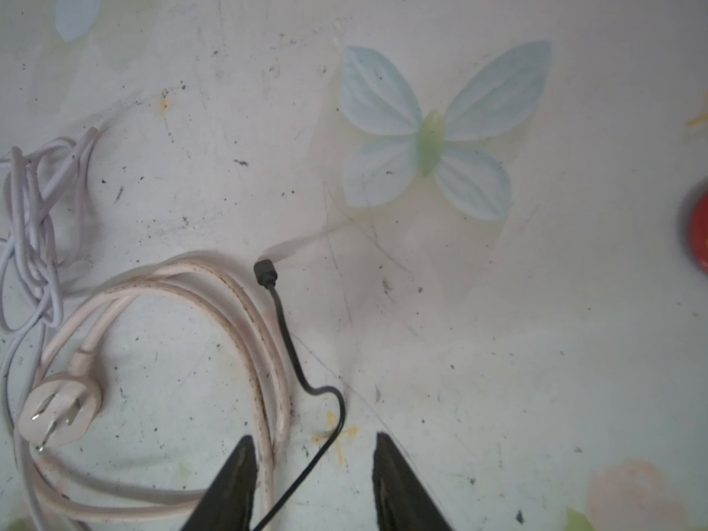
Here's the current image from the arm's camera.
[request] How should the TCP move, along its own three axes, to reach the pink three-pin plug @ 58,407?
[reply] left 14.2 centimeters, down 4.7 centimeters, forward 5.9 centimeters
